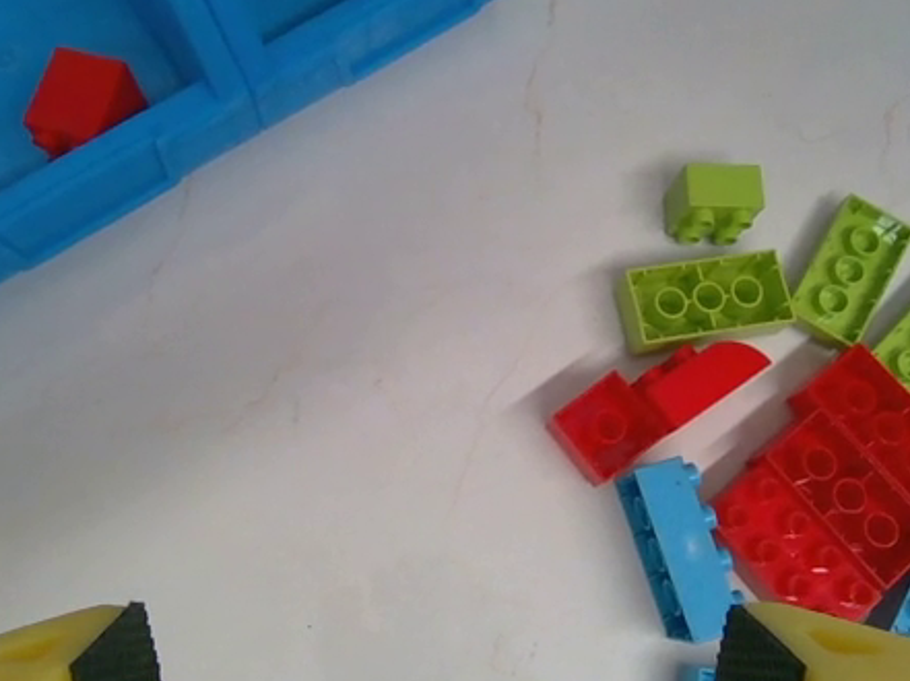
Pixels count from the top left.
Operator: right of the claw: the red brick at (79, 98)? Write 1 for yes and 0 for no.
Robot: 0
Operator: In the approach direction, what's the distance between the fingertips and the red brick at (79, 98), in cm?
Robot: roughly 27.3 cm
